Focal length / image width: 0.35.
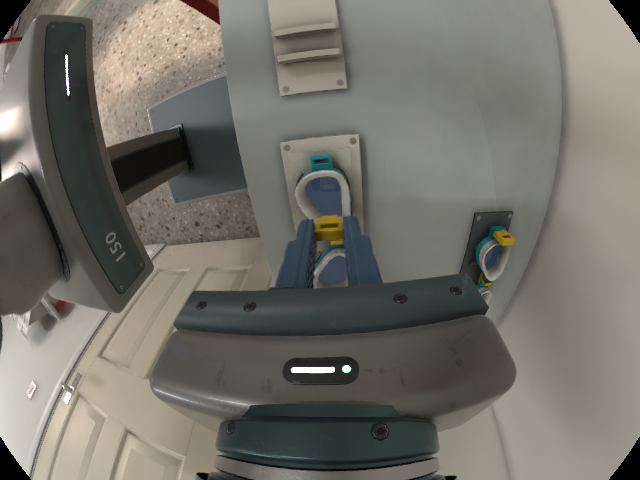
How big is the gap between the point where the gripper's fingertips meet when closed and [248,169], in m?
0.112

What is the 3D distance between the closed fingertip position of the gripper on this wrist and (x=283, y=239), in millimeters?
103

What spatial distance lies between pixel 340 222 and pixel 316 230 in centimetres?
1.9

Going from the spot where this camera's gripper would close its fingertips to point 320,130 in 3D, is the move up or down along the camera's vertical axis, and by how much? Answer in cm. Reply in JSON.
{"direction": "up", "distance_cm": 9.3}

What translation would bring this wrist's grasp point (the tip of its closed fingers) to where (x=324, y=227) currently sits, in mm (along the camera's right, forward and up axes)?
(-4, 1, 2)

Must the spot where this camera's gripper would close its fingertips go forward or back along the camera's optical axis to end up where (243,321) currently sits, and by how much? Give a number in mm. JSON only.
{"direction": "back", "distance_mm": 96}

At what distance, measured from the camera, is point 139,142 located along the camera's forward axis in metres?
0.435

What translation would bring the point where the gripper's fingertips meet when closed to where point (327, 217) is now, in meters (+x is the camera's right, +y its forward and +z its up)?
(-0.001, 0.008, 0.010)

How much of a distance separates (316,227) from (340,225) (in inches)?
0.67

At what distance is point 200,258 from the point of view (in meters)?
1.016

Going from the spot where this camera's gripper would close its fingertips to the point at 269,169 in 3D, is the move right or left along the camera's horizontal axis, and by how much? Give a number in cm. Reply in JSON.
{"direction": "left", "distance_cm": 5.7}

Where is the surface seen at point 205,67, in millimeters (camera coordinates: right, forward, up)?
(-498, 692, 750)

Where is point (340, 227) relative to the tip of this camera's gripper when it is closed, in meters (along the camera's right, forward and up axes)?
(0.007, -0.008, 0.001)

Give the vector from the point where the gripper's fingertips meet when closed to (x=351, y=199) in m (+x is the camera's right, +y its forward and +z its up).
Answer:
(0.023, 0.049, 0.031)

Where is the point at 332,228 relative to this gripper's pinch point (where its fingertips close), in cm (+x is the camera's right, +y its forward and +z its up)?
(0.2, -0.8, 0.0)

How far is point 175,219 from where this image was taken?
3.592 feet

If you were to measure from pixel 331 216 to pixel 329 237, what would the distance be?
28 mm

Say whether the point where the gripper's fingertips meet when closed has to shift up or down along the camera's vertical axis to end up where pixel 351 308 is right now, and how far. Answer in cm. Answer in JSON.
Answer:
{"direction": "down", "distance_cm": 2.9}

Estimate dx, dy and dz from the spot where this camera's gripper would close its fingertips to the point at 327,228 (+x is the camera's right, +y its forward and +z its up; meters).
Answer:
(-0.002, -0.007, 0.000)

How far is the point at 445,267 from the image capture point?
27.0cm
